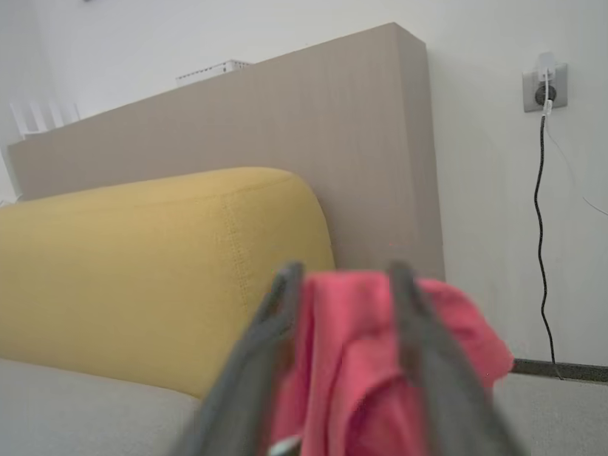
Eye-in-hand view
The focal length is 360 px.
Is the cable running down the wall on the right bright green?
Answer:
No, it's black.
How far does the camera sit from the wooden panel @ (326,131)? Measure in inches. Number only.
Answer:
29.8
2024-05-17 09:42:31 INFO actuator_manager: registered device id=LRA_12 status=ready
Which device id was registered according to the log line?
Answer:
LRA_12
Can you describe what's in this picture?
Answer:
A gripper's blurry grey fingers are around a pinkish-red cloth in front of a grey seat with a yellow cushion, with a wood-look panel and a plugged-in socket on the white wall behind.
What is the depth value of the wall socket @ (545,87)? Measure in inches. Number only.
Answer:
30.5
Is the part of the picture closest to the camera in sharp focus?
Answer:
No, it's blurry.
